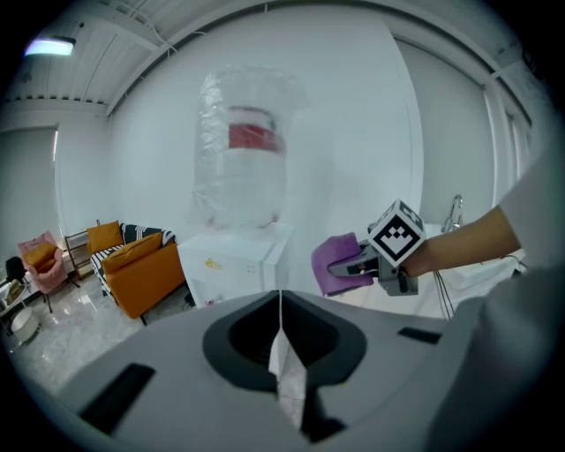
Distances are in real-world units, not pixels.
Pixel x=185, y=295 and pixel x=305, y=251 sit about 127.3 centimetres from each other.
Between pixel x=381, y=263 and pixel x=185, y=295, the nearer to the camera turns out to be pixel x=381, y=263.
A straight line from pixel x=381, y=263 to pixel x=306, y=254 would be 64.6 centimetres long.
Measured point to point, pixel x=268, y=154 and pixel x=388, y=184 are 70.2 centimetres apart.
Pixel x=159, y=238 sits 89.6 centimetres from the camera.
